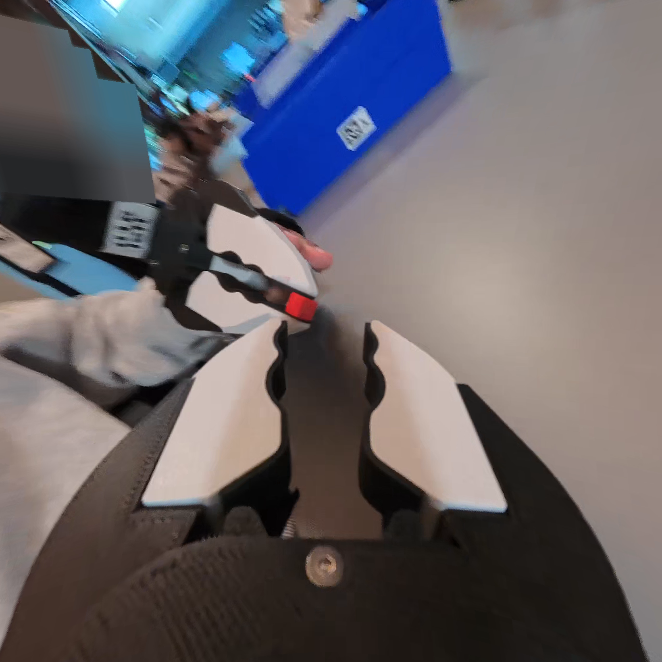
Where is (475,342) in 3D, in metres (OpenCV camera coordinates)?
(0.082, 0.007, 0.186)

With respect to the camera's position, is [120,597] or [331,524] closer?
[120,597]

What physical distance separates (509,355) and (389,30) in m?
0.396

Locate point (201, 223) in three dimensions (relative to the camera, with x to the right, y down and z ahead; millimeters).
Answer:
(-81, -66, 204)

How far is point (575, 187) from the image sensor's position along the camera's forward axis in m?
0.204

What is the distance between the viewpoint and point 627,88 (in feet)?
0.734

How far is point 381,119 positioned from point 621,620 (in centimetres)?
49.2

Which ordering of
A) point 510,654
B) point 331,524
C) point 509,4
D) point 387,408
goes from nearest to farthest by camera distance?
1. point 510,654
2. point 387,408
3. point 331,524
4. point 509,4

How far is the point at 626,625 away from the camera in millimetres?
47

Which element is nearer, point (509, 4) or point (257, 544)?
point (257, 544)

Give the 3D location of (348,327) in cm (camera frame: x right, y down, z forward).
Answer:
(1.4, -0.2, 26.1)

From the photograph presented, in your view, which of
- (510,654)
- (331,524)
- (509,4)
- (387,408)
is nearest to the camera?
(510,654)

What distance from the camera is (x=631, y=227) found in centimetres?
16.9

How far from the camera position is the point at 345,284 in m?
0.299

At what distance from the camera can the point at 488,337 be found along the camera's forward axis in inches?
7.19

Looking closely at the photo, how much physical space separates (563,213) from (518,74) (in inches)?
8.34

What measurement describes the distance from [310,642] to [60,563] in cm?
4.3

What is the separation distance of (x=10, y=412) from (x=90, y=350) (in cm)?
10.5

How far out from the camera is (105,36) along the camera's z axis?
479.1 centimetres

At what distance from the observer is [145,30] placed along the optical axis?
4.874 meters

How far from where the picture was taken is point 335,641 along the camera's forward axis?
0.042m

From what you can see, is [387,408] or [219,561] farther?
[387,408]

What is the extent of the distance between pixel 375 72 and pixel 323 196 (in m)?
0.147
